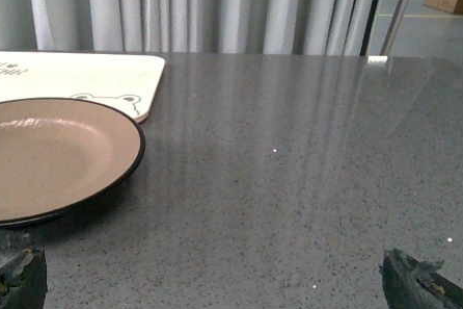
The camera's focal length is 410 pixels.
For the next grasp on the plate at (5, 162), shift left or shift right? Left
In this picture, how far from the camera is the plate? In inches, please. 15.5 in
